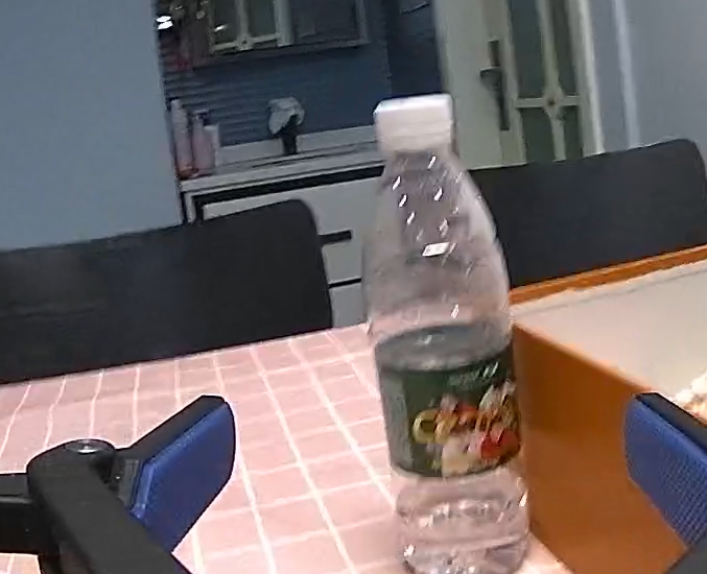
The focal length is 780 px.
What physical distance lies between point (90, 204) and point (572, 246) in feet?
4.70

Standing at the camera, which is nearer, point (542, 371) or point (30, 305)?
point (542, 371)

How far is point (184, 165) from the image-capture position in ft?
8.12

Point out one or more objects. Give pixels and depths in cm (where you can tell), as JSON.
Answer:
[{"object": "clear water bottle", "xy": [442, 351]}, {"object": "box", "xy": [583, 445], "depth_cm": 30.5}]

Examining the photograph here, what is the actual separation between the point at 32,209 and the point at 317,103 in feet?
3.64

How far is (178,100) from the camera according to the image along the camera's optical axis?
2.53m

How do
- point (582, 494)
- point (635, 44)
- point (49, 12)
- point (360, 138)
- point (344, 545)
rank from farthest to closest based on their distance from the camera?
point (360, 138), point (49, 12), point (635, 44), point (344, 545), point (582, 494)

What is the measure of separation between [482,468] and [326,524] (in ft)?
0.44

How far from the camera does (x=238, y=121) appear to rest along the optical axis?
2598mm

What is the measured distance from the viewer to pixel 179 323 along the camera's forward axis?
81.8cm

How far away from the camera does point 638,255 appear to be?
92.6cm

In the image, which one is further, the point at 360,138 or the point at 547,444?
the point at 360,138

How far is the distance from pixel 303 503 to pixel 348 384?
195 mm

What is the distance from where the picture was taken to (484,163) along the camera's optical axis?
220.9 cm

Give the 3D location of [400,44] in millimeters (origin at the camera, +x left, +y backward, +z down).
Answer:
(-150, -2536, -809)

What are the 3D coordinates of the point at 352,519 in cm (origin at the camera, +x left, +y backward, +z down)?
(0.2, -43.6, 13.3)

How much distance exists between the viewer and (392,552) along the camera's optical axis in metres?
0.40

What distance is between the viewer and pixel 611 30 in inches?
52.71
